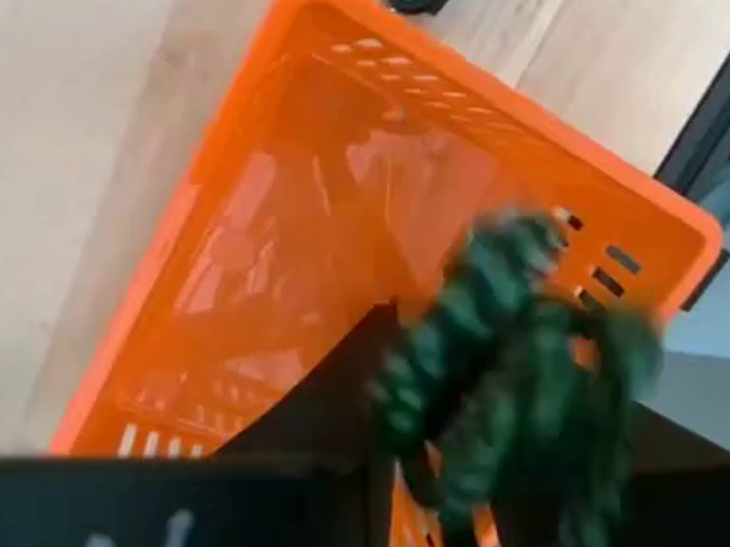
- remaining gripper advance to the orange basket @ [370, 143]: 3.1 in.
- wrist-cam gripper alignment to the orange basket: Left by 0.5 in / up by 0.7 in.
